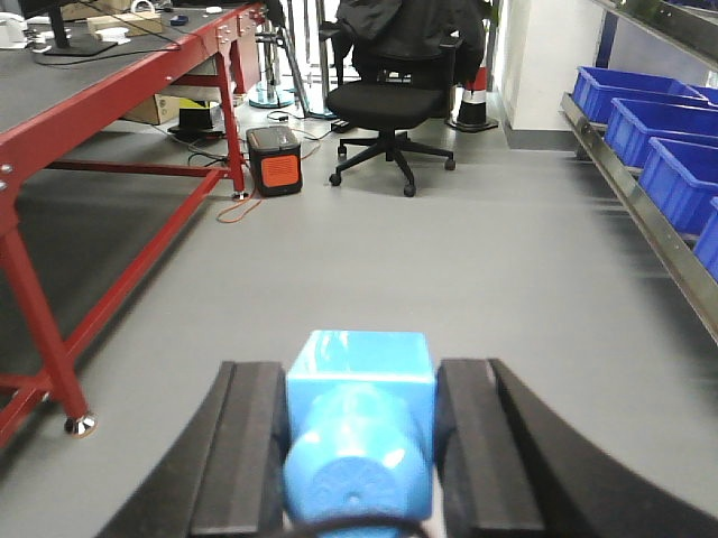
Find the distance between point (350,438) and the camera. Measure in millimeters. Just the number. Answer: 89
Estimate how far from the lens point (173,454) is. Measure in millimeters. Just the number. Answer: 84
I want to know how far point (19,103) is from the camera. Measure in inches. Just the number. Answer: 53.4
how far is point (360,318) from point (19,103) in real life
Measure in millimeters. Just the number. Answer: 1108
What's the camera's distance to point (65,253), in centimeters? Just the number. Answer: 220.2
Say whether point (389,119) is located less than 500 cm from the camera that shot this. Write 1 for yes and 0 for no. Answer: 1
